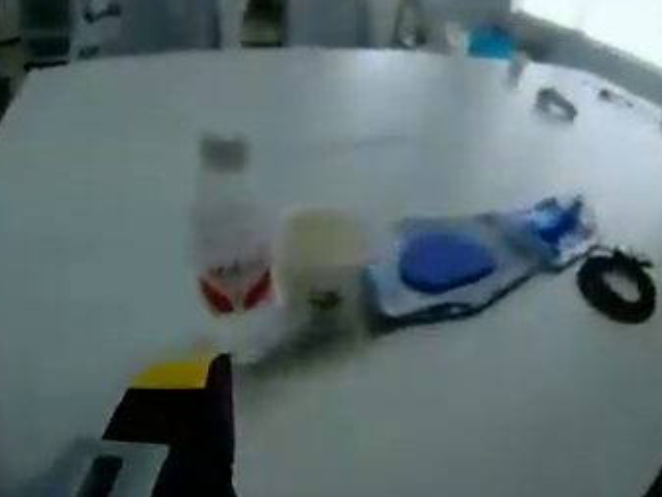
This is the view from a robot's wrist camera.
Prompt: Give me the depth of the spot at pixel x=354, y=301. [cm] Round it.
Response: ~38 centimeters

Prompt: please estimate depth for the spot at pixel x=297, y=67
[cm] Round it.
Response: ~94 centimeters

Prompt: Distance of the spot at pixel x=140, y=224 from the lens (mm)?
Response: ~431 millimeters

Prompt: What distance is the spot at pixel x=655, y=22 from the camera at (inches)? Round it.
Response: ~62 inches

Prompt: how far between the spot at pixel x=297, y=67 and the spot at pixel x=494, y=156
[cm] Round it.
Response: ~54 centimeters

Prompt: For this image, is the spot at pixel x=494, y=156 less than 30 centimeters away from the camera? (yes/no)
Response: no

